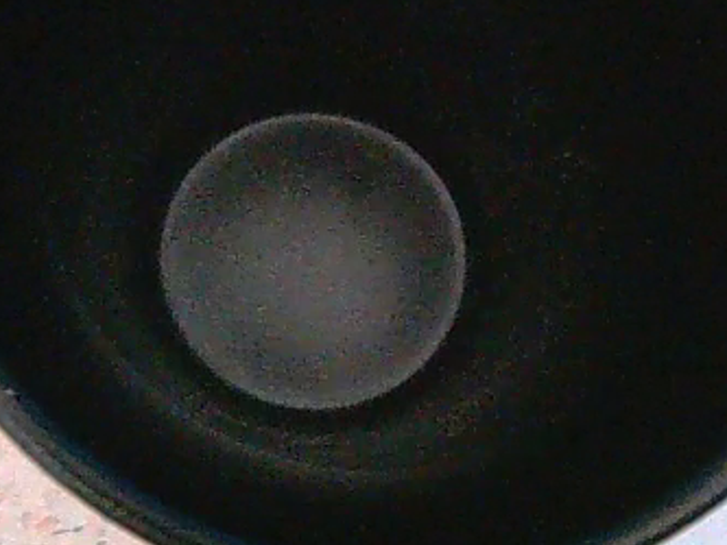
Question: Pixel (70, 334) or pixel (409, 44), which one's closer?
Answer: pixel (70, 334)

Question: I'd like to know the distance between pixel (673, 543) and pixel (70, 334). Answer in centimeters. Digits only.
Answer: 18.6

Question: Please report how much more distance separates the camera from pixel (673, 543) than from pixel (496, 94). Answer in centimeters. Digits only.
Answer: 9.6

Question: How far apart are pixel (717, 323) and pixel (409, 44) in real space, point to point (centimeters)? Digits only.
Answer: 7.3

Question: From pixel (470, 160), how far is pixel (544, 426) (centimeters)? Digits only.
Answer: 5.9

Question: I want to know how far pixel (544, 426) is from the camera. Answer in centimeters. Digits only.
Answer: 10.3

